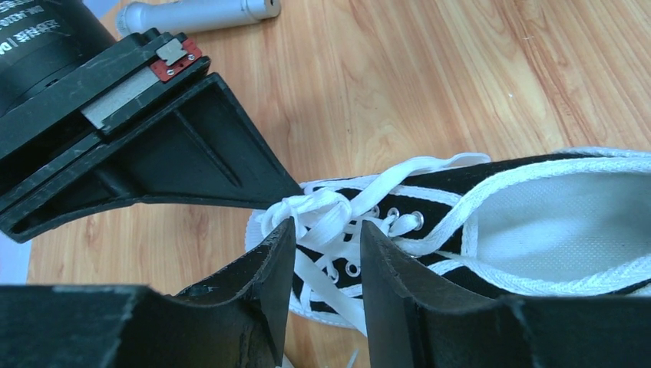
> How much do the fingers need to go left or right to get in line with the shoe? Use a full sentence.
The sideways correction needed to align the end effector with the shoe is 3.7 inches right.
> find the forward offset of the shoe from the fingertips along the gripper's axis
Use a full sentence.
Ignoring sideways offset, the shoe is ahead of the fingertips along the approach axis by 0.2 inches.
